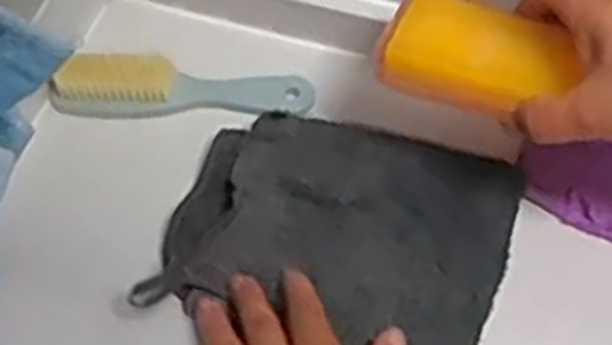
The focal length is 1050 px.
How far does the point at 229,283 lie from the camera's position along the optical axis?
603mm

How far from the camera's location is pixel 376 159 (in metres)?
0.64

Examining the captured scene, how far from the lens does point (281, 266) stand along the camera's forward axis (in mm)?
610

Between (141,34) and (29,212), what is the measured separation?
7.13 inches

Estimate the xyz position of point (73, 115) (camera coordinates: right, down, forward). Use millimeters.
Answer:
(-152, -37, 678)

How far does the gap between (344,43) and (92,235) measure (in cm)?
21.2

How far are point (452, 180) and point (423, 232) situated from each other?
40 millimetres

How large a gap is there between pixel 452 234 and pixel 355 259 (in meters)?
0.06

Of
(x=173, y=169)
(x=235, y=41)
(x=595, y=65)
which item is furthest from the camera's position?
(x=235, y=41)

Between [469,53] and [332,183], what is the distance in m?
0.12

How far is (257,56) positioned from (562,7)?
251mm

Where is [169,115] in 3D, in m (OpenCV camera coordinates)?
(-0.089, -0.037, 0.678)

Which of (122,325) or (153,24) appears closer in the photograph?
(122,325)

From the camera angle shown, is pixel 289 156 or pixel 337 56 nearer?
pixel 289 156

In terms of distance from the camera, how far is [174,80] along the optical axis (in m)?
0.68

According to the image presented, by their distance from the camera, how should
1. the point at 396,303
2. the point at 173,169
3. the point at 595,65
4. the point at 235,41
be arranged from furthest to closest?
1. the point at 235,41
2. the point at 173,169
3. the point at 396,303
4. the point at 595,65

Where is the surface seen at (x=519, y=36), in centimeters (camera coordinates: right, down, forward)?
(11.7, -7.5, 57.8)

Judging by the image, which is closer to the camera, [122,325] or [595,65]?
[595,65]

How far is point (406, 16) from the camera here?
1.912 ft

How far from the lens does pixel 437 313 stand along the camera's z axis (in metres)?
0.59

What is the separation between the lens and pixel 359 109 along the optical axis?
28.16 inches

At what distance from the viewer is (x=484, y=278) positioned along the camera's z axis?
600mm

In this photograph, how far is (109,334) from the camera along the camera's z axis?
595mm
